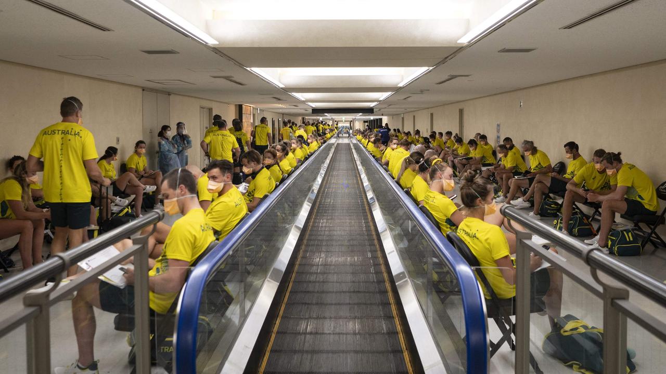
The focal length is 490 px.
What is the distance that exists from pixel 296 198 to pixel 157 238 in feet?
12.1

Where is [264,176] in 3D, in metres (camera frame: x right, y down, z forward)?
(-1.05, -0.16, 7.43)

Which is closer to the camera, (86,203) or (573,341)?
(573,341)

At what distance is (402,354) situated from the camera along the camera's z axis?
3.98 metres

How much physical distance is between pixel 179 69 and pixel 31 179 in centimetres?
427

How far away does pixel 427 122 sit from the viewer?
2961 centimetres

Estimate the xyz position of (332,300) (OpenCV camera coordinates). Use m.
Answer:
(0.00, 1.22, 5.20)

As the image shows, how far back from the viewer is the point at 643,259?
7.05 metres

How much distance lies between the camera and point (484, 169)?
15109 millimetres

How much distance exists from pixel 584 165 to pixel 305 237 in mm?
6044

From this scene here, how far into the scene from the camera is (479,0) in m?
6.87

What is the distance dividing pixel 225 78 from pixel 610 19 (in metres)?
8.77

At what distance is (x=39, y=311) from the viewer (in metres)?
1.58

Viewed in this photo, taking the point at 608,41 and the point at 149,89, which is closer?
the point at 608,41

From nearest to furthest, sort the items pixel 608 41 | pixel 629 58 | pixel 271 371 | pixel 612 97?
pixel 271 371 → pixel 608 41 → pixel 629 58 → pixel 612 97

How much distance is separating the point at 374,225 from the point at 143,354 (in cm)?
671

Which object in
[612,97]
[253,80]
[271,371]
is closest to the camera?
[271,371]

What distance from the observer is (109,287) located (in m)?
2.35

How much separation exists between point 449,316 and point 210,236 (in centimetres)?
186

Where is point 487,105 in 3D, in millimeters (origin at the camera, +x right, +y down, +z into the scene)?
(5822, -3082, 18281)

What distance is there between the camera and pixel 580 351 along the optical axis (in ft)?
6.94

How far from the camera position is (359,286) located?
565 centimetres

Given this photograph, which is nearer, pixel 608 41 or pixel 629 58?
pixel 608 41
